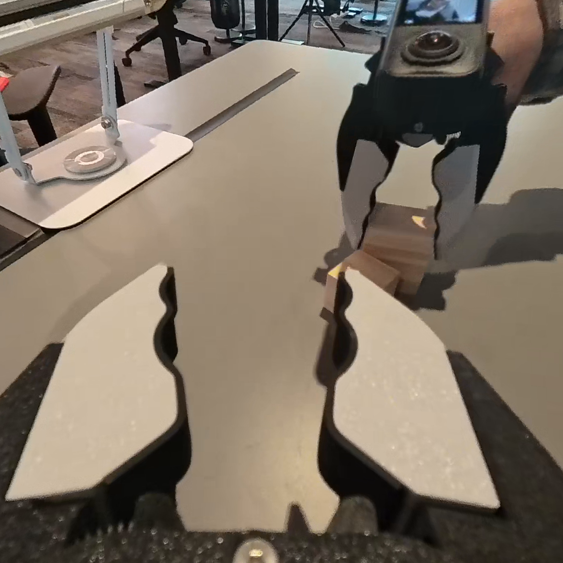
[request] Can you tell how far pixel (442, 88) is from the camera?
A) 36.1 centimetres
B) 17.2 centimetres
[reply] B
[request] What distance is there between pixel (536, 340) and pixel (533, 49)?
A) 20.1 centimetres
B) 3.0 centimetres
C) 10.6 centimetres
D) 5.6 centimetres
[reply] A
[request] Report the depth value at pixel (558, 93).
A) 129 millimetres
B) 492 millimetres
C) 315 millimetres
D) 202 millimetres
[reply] C
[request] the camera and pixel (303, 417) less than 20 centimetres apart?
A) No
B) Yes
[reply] A
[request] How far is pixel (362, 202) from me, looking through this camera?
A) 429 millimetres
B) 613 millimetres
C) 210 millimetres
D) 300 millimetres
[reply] D
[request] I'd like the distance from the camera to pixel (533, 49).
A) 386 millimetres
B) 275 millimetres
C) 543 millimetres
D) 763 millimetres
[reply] B
